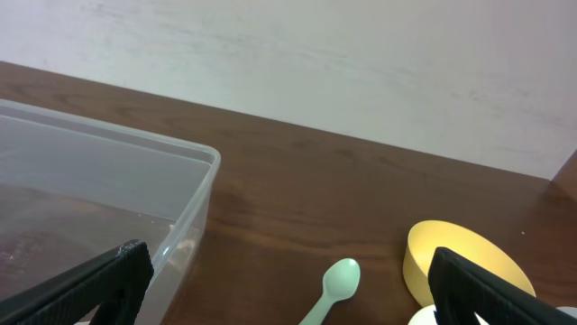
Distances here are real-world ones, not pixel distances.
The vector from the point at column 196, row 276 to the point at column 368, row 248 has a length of 20 centimeters.
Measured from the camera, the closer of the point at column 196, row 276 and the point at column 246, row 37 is the point at column 196, row 276.
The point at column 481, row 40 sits 51 centimeters from the camera.
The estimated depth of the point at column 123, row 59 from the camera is 57 centimeters.
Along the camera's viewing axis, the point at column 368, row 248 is 35 centimeters out.
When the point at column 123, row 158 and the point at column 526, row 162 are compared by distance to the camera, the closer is the point at column 123, row 158.
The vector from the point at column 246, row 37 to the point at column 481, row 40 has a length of 42 centimeters.
